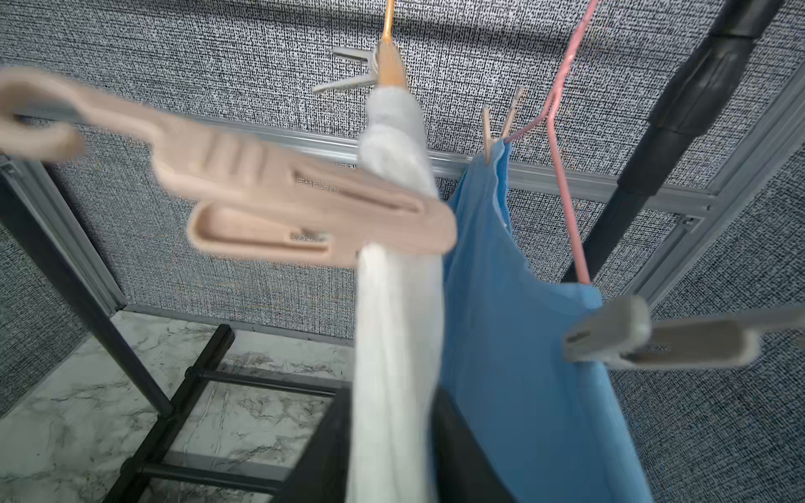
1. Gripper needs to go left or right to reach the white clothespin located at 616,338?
Looks like right.
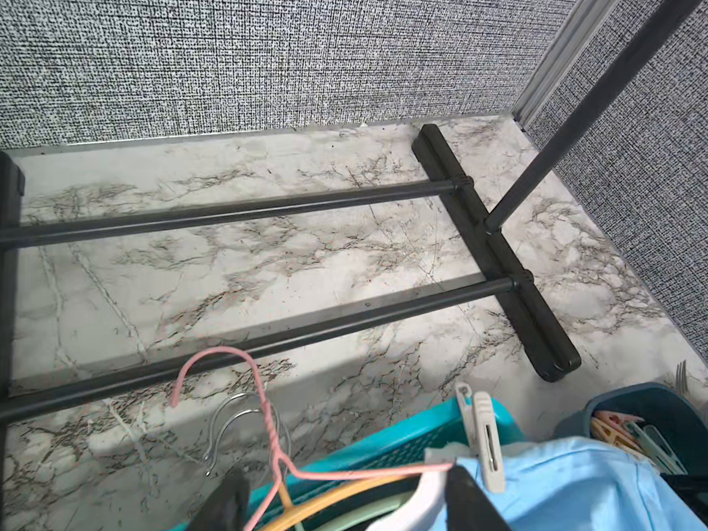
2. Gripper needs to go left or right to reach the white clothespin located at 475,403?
Looks like right.
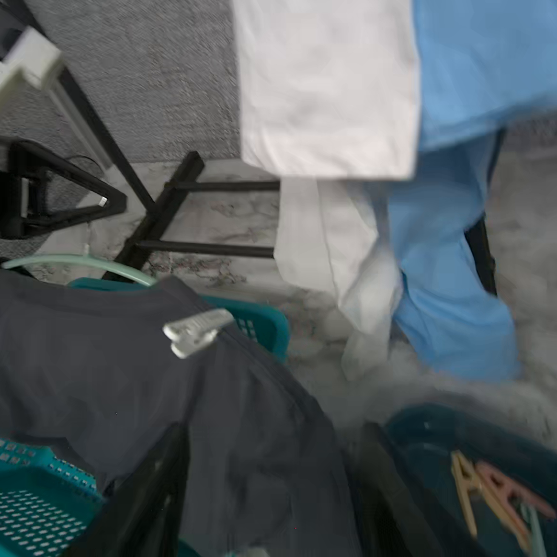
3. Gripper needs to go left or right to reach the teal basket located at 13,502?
Looks like left.
